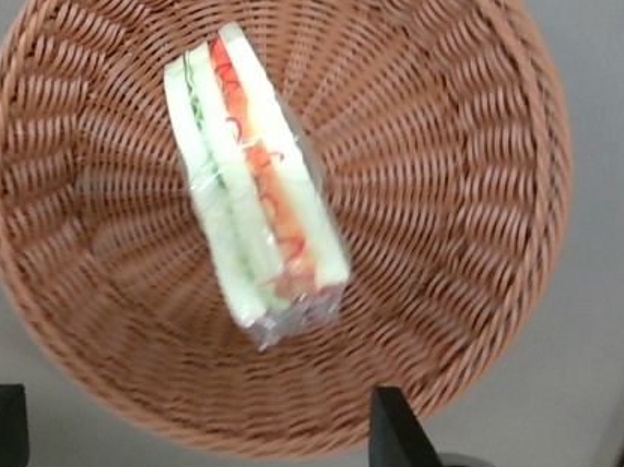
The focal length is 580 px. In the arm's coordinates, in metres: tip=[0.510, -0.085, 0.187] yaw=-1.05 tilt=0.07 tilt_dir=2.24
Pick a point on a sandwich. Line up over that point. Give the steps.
Sandwich: at (253, 186)
Spot straight below the gripper: (223, 318)
Error right in the image ≈ 0.010 m
Error up in the image ≈ 0.047 m
Image right, in the arm's axes = (cos(yaw), sin(yaw)) = (cos(-1.05), sin(-1.05)) = (0.498, -0.867)
Image up, in the arm's axes = (-sin(yaw), cos(yaw)) = (0.867, 0.498)
Move = error right * image right + error up * image up = 0.010 * (0.498, -0.867) + 0.047 * (0.867, 0.498) = (0.046, 0.015) m
Goal = tip + move = (0.510, -0.085) + (0.046, 0.015) = (0.556, -0.070) m
Length of the move = sqrt(0.046^2 + 0.015^2) = 0.048 m
Lined up before moving (within 0.02 m)? 0.048 >= 0.02, so no
